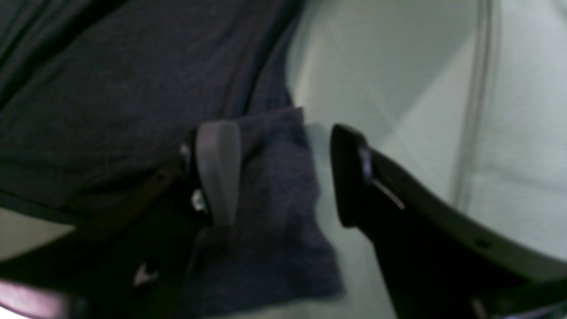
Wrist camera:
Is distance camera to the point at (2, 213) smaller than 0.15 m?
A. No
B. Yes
A.
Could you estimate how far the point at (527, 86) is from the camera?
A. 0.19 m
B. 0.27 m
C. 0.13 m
A.
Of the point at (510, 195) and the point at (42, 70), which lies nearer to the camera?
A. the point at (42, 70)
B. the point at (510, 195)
B.
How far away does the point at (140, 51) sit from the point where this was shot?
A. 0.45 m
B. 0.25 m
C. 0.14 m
B.
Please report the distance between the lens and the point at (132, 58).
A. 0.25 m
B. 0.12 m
A.
